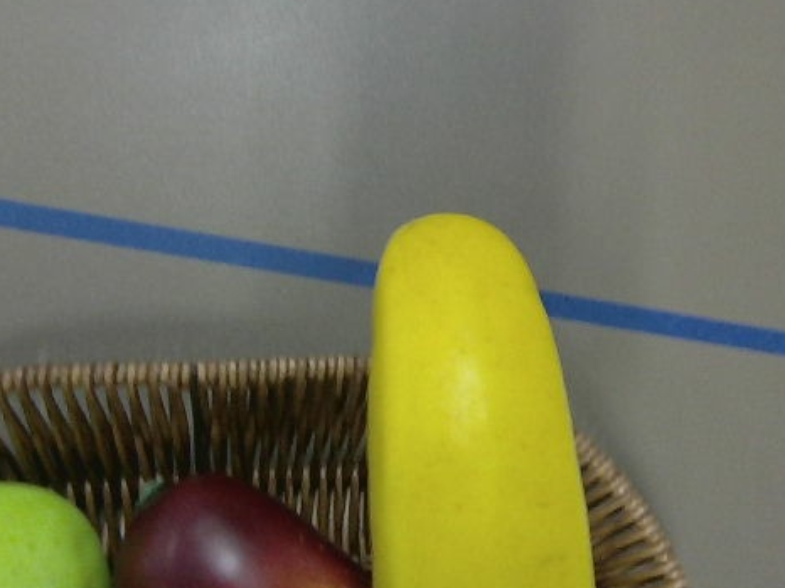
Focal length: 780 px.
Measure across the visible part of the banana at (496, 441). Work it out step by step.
Physical size ≈ 3.7 cm
Opposite edges: (367, 448), (572, 437)
Apparent size = √((572 − 367)² + (448 − 437)²) = 205 px
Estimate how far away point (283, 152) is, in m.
0.338
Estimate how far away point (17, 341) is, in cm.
30.1
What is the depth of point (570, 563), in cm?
12.5
